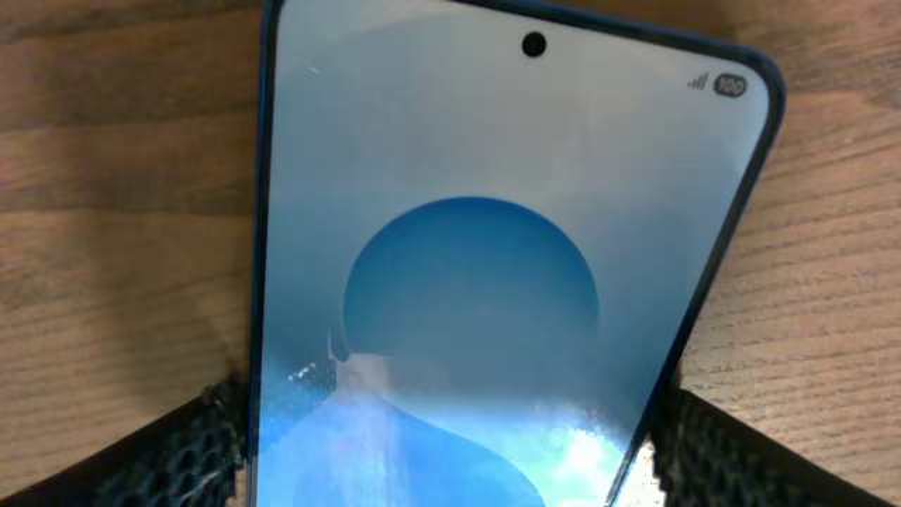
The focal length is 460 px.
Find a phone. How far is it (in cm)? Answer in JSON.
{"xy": [514, 147], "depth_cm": 6.7}
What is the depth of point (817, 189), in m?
0.08
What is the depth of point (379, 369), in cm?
8.1
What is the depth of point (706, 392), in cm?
9.2
